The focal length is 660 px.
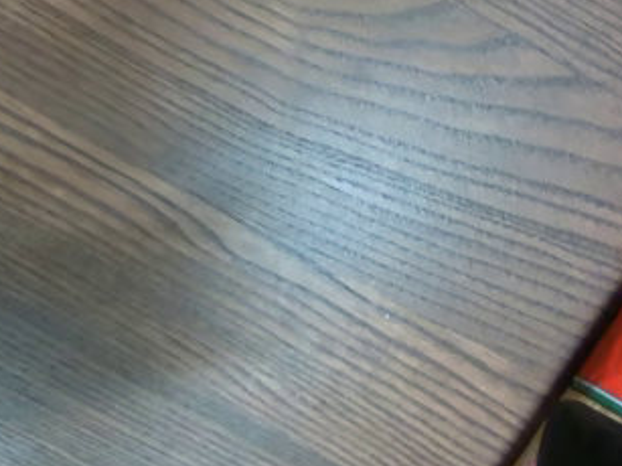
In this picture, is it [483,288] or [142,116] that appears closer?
[142,116]

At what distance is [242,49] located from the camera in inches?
10.48

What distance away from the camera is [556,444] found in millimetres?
97

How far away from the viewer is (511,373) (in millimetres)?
306

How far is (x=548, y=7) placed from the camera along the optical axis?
0.29 metres

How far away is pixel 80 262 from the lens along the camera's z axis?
0.26m

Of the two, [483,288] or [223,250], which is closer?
[223,250]

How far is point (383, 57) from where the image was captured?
28.0 centimetres

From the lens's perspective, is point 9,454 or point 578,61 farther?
point 578,61

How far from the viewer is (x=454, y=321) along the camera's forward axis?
298mm

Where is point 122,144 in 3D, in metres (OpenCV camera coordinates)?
(-0.077, -0.036, 0.258)

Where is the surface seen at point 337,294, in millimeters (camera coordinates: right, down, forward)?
(9, 26, 285)

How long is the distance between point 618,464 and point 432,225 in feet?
0.69

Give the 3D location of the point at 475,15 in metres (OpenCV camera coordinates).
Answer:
(0.066, -0.091, 0.287)

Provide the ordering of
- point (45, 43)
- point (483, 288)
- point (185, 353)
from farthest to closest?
point (483, 288) > point (185, 353) > point (45, 43)

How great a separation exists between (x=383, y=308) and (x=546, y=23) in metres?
0.14

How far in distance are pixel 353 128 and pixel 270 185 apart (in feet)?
0.14

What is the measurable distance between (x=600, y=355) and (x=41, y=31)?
26.4 cm

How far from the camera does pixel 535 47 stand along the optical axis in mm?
295

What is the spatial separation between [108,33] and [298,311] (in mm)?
139

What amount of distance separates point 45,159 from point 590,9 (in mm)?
236

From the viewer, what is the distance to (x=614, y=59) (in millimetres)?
303

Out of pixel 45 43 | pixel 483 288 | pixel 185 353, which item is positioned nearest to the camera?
pixel 45 43
